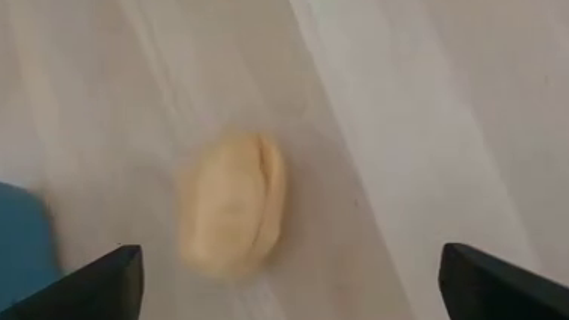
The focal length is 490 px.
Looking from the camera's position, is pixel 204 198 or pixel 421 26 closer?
pixel 204 198

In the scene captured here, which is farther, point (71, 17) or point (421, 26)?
point (71, 17)

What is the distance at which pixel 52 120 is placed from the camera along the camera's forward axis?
0.768 feet

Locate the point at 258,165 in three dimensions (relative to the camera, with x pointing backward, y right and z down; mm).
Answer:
(-173, -9, 2)

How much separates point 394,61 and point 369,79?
12 mm

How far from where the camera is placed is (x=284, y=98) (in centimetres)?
20.3

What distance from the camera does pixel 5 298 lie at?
0.590 ft

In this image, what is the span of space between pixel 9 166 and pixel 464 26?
0.715 feet

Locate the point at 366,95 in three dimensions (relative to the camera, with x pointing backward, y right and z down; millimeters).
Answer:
(-195, 31, -25)

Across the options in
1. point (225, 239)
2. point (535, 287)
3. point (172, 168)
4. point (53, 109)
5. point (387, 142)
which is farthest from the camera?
point (53, 109)

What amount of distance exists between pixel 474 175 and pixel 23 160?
0.207m

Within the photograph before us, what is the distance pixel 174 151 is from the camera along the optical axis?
21.4 centimetres

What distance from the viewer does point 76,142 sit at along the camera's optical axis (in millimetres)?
229

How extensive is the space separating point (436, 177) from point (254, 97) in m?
0.079

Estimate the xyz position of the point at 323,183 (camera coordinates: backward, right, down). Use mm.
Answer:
(-195, 15, 9)

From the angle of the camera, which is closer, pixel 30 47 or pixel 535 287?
pixel 535 287

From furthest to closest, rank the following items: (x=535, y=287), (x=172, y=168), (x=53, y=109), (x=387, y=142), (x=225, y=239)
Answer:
(x=53, y=109), (x=172, y=168), (x=387, y=142), (x=225, y=239), (x=535, y=287)

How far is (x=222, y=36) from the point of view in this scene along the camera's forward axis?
0.214 metres

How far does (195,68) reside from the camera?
216 millimetres

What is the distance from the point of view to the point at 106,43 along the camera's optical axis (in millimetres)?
230

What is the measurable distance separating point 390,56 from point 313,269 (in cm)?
8.8

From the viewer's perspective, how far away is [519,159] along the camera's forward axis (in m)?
0.178

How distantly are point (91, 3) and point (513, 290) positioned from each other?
0.224 meters
